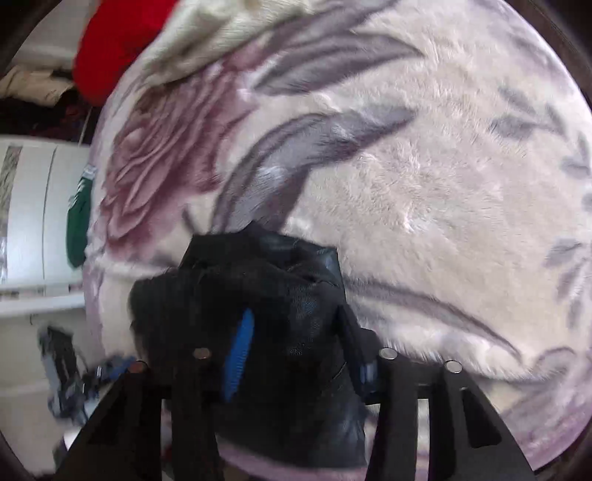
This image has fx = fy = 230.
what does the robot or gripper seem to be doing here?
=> it seems to be handling a dark, crumpled piece of fabric on a bed.
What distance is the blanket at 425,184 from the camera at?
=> 15.7 centimeters
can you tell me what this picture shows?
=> a black gripper is over a dark, crumpled item lying on a cream blanket with a purple and grey floral pattern, with a red item near the top left.
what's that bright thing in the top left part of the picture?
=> a red, soft-looking item
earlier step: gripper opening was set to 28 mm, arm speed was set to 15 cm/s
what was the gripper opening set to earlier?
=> the gripper opening was set to 28 mm.
